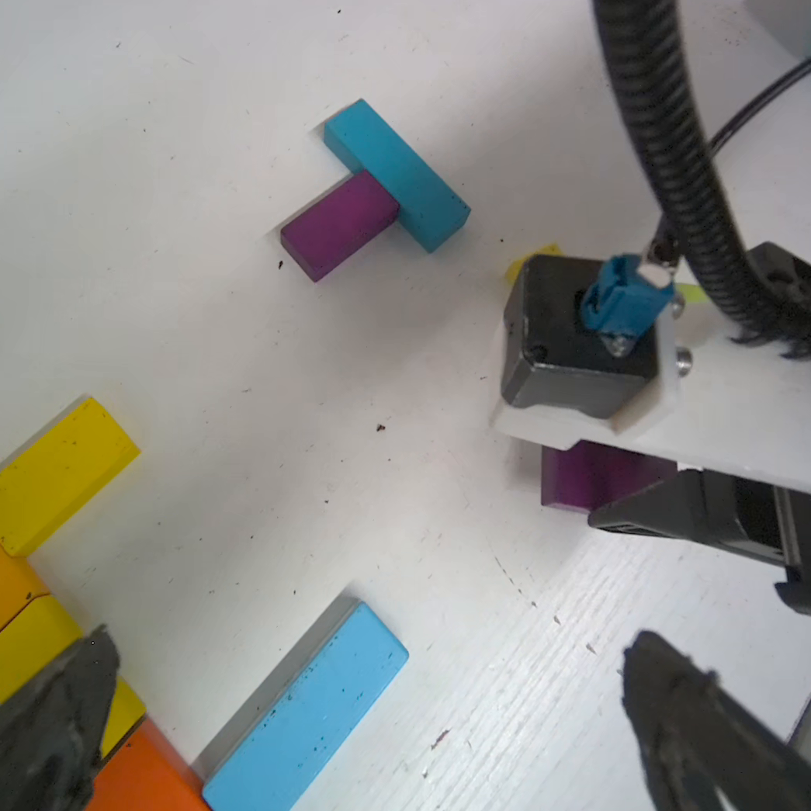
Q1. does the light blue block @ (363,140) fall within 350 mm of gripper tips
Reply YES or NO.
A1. YES

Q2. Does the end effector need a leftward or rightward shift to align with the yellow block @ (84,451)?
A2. That's left.

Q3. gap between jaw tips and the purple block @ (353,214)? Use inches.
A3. approx 8.7 in

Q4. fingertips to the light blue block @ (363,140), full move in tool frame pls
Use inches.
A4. It's 0.1 in left, 2.4 in up and 9.8 in forward in the gripper's frame.

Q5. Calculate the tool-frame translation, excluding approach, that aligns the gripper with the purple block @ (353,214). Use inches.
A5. The alignment correction needed for the purple block @ (353,214) in the end effector's frame is 0.3 in left and 1.2 in up.

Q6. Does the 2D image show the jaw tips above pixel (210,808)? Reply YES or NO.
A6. YES.

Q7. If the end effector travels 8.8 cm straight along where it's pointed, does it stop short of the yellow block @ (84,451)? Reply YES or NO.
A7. YES

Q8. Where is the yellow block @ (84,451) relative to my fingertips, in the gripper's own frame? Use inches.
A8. The TCP reaches the yellow block @ (84,451) after a tool-frame translation of 4.8 in left, 1.7 in down and 4.8 in forward.

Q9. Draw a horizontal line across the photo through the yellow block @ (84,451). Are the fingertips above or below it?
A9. The fingertips appear below the yellow block @ (84,451) in the photo.

